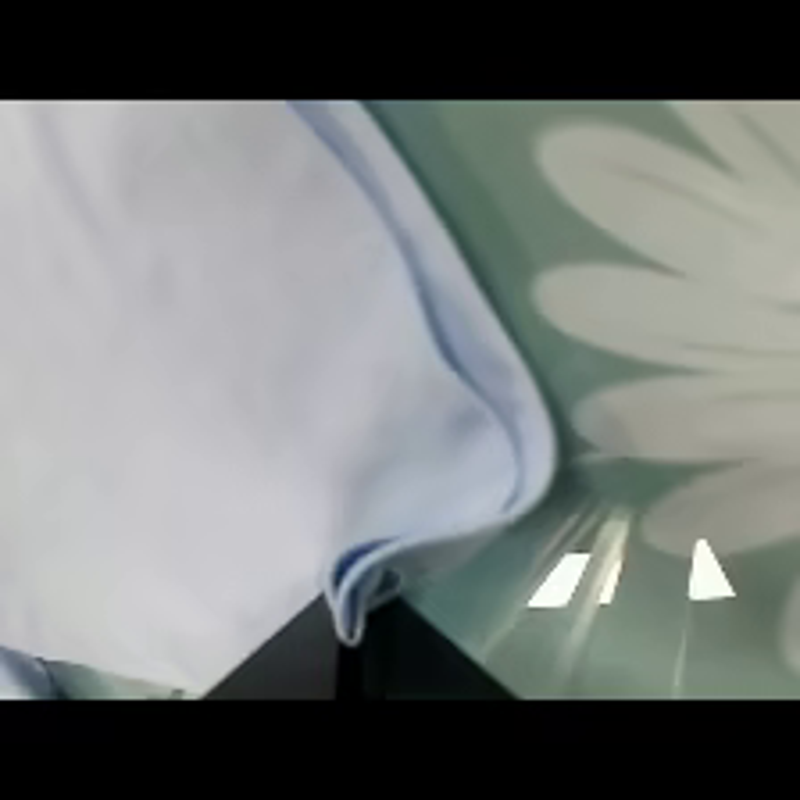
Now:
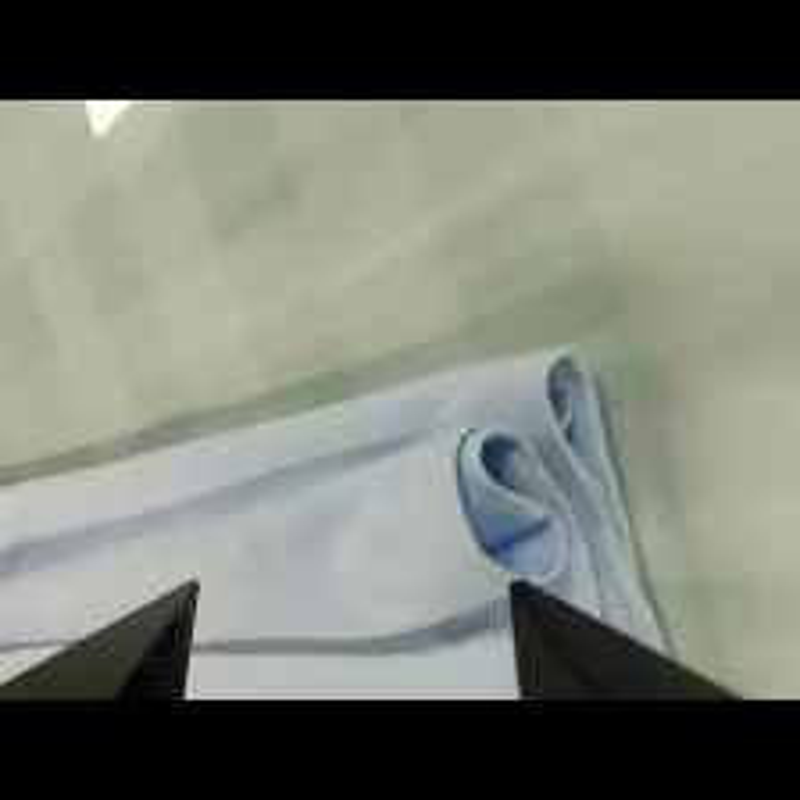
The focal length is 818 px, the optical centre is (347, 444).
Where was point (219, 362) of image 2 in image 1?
out of view
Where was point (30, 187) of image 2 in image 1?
out of view
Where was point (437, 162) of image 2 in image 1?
out of view
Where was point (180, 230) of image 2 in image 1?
out of view
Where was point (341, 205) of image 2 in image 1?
out of view
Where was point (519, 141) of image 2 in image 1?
out of view
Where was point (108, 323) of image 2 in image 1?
out of view
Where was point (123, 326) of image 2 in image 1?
out of view
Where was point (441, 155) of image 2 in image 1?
out of view
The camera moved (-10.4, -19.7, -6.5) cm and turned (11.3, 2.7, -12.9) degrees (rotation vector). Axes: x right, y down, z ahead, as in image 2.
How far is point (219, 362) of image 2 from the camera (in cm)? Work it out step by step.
Match in image 1: out of view, so can't triangulate
Estimated depth ~ 28.2 cm
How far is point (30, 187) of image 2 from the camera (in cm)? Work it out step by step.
Match in image 1: out of view, so can't triangulate
Estimated depth ~ 33.2 cm
